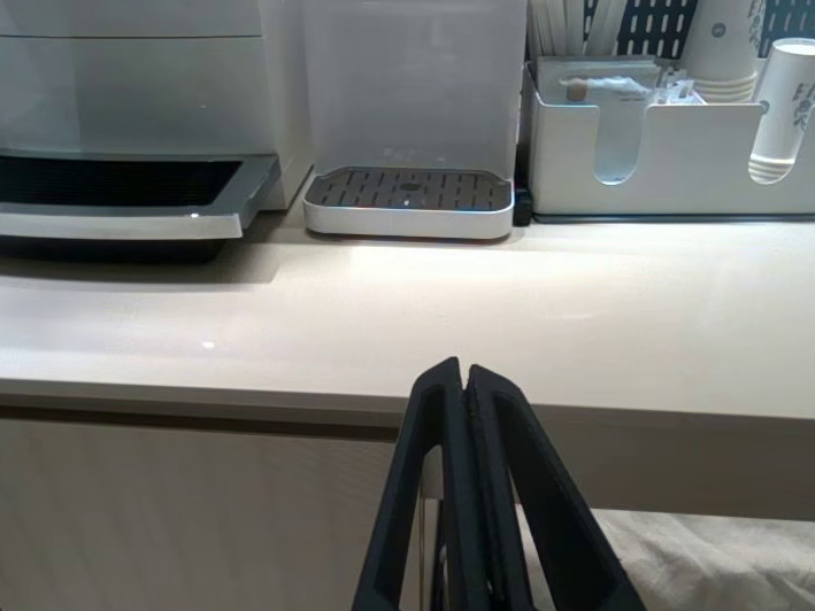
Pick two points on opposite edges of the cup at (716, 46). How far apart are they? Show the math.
True size ~ 6.4 cm
Edges: (685, 43), (757, 52)
Size in the image = sqrt((757 - 685)**2 + (52 - 43)**2) = 73 px
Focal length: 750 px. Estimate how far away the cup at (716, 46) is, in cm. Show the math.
Depth = focal length * true size / size in the image = 750 * 6.4 / 73 = 65.8 cm
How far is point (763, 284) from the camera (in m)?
0.604
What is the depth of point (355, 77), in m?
0.674
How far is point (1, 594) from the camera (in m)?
0.702
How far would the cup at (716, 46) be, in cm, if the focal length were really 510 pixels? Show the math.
Depth = focal length * true size / size in the image = 510 * 6.4 / 73 = 44.7 cm
